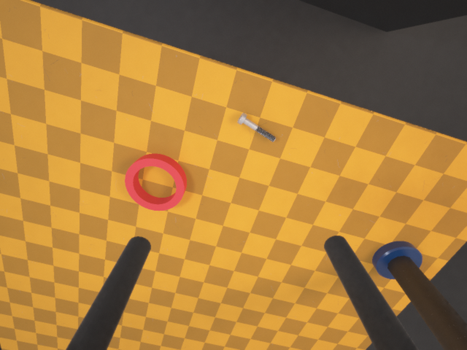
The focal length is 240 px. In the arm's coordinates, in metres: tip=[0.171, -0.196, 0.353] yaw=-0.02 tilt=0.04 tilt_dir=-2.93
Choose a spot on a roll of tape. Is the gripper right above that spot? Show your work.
Roll of tape: at (147, 197)
Where the gripper would land: (240, 124)
Gap right in the picture ≈ -0.169 m
Gap up in the picture ≈ -0.139 m
Picture right, in the arm's axes = (cos(yaw), sin(yaw)) = (cos(-0.02), sin(-0.02)) = (1.000, -0.020)
Picture up, in the arm's axes = (-sin(yaw), cos(yaw)) = (0.020, 1.000)
Move = gap right × picture right + gap up × picture up = -0.169 × (1.000, -0.020) + (-0.139) × (0.020, 1.000) = (-0.172, -0.136) m
New position = tip + move = (0.171, -0.196) + (-0.172, -0.136) = (-0.001, -0.332) m
Length of the move = √((-0.172)² + (-0.136)²) = 0.219 m
Lined up (within 0.02 m)? 0.219 ≥ 0.02, so no
